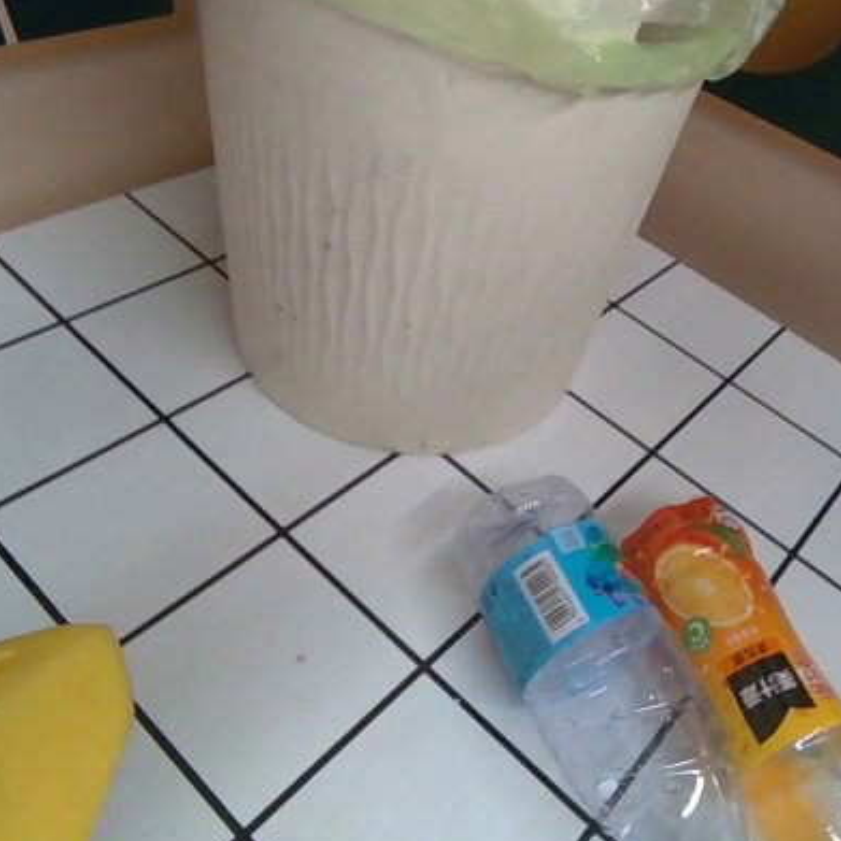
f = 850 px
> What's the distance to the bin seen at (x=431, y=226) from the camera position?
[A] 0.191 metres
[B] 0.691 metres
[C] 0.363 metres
C
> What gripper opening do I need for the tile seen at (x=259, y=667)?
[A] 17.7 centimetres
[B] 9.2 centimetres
B
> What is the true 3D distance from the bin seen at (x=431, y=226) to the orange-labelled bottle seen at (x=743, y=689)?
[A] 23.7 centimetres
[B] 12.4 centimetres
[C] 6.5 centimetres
A
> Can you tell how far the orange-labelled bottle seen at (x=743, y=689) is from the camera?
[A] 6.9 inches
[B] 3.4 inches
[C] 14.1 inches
C
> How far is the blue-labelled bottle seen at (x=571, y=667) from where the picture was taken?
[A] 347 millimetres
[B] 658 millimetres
A
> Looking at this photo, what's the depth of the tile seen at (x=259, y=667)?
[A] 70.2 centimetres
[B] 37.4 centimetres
B
